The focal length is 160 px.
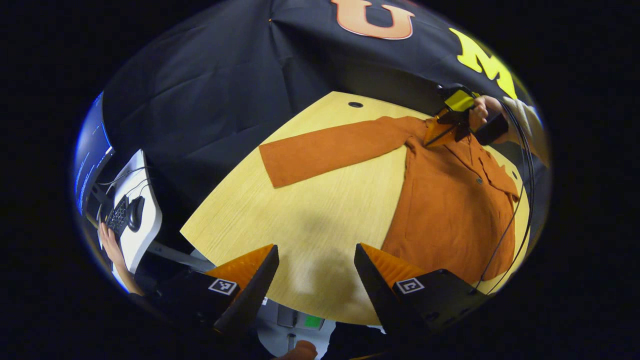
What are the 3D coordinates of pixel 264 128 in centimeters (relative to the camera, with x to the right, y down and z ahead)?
(-25.2, -29.4, 66.9)

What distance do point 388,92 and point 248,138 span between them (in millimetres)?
649

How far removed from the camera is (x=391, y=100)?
1.706ft

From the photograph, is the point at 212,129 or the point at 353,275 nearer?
the point at 353,275

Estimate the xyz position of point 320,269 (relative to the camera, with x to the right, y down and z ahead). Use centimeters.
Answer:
(0.1, 12.0, 17.2)

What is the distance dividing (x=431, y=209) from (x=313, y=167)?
0.228 metres

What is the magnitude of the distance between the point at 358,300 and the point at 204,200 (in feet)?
0.967

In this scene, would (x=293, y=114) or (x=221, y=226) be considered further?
(x=293, y=114)

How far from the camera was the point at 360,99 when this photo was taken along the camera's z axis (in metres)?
0.543

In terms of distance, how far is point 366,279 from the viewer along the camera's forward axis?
0.332 ft

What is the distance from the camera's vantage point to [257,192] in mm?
248

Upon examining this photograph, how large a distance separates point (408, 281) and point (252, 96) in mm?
735

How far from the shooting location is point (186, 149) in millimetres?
516

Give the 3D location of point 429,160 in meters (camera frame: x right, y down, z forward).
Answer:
(0.254, -0.063, 0.302)

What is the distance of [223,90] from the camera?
42.9 cm

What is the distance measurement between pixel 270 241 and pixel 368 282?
143 millimetres

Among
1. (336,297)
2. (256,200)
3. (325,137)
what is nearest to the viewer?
(336,297)

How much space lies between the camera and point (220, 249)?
7.03 inches

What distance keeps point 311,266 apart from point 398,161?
0.916 feet

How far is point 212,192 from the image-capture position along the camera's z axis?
0.244 meters

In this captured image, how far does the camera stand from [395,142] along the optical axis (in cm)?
34.2

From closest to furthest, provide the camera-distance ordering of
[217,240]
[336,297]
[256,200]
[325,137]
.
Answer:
[336,297], [217,240], [256,200], [325,137]

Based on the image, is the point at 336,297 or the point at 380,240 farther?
the point at 380,240
